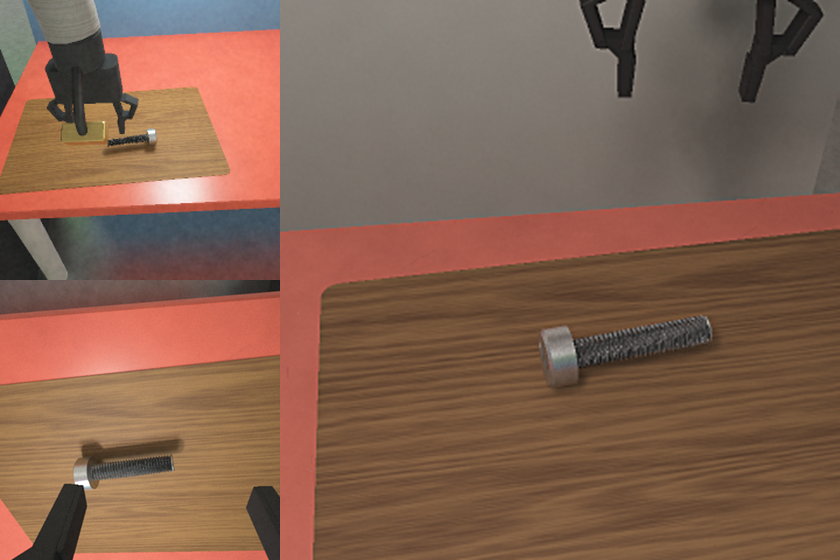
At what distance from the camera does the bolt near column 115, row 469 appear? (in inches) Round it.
10 in

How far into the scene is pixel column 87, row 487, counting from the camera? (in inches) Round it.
10 in

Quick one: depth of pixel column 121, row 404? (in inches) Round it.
9 in

